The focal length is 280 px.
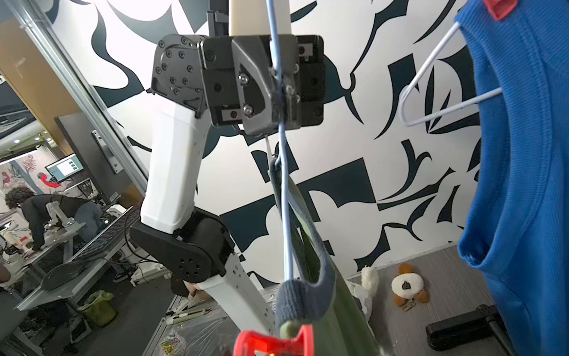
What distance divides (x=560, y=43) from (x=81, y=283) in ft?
2.865

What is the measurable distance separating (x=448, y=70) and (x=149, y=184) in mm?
626

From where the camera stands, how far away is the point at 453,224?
0.741 meters

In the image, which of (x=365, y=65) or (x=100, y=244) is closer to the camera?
(x=365, y=65)

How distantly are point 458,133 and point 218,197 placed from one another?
639mm

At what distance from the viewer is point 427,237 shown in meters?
0.766

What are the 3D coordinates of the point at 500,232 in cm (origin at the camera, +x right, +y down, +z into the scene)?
(18.1, 4.2, 21.1)

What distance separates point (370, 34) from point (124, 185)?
71.2cm

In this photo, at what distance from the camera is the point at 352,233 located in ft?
2.585

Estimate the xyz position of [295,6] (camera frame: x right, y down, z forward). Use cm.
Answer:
(2.5, -32.4, 59.0)

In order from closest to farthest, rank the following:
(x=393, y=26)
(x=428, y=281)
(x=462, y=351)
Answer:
(x=462, y=351) < (x=393, y=26) < (x=428, y=281)

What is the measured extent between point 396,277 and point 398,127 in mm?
347

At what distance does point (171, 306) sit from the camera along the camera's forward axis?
1.037 meters

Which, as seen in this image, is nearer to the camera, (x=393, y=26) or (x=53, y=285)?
(x=393, y=26)

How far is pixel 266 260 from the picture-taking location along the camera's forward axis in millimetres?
850

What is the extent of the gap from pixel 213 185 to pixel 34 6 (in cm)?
48.6

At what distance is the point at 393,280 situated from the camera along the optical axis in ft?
2.130

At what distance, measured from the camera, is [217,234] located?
0.448 metres

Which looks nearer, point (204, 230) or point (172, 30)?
point (204, 230)

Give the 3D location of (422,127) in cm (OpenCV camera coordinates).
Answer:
(33.6, -11.4, 65.1)

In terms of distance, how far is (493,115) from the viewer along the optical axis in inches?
7.60

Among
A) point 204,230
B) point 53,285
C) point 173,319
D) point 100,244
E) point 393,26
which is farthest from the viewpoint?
point 173,319

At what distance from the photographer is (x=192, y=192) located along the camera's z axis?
16.04 inches
